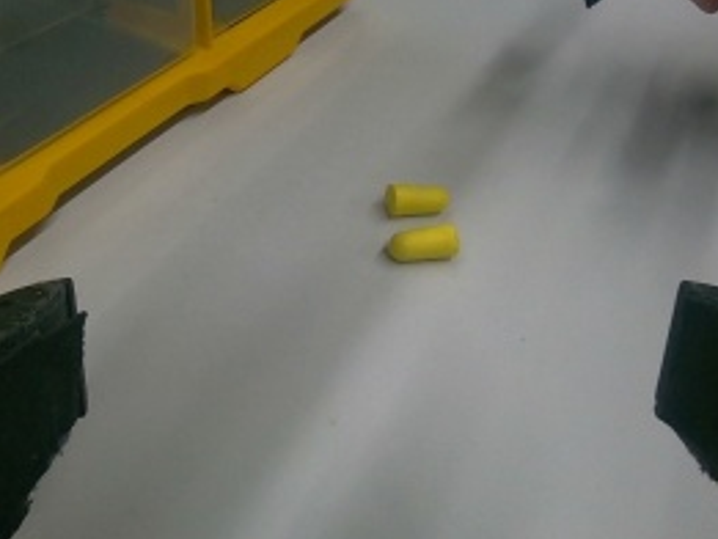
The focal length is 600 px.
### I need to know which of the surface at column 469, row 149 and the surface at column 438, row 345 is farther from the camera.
The surface at column 469, row 149.

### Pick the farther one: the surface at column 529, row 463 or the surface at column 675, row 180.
The surface at column 675, row 180.

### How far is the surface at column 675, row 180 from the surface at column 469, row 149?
Approximately 3.8 inches.

